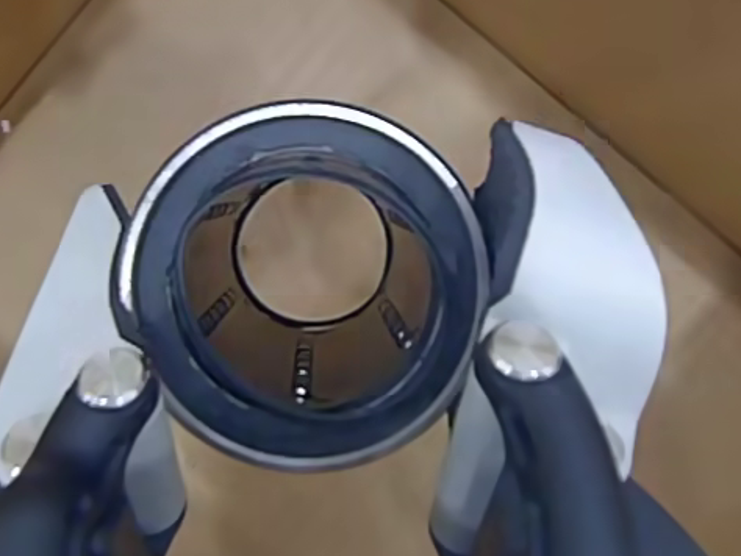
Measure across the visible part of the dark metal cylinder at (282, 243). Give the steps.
Physical size ≈ 4.7 cm
Opposite edges: (207, 126), (409, 441)
Size in pixels = √((409 - 207)² + (441 - 126)²) = 374 px
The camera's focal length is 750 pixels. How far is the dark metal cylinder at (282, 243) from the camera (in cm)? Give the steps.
Distance from the camera = focal length · physical size / size in pixels = 750 · 4.7 / 374 = 9.4 cm
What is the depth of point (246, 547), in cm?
22.7
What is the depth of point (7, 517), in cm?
7.4
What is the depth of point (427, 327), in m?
0.093
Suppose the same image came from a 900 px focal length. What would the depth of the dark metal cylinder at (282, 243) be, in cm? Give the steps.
Distance from the camera = focal length · physical size / size in pixels = 900 · 4.7 / 374 = 11.3 cm
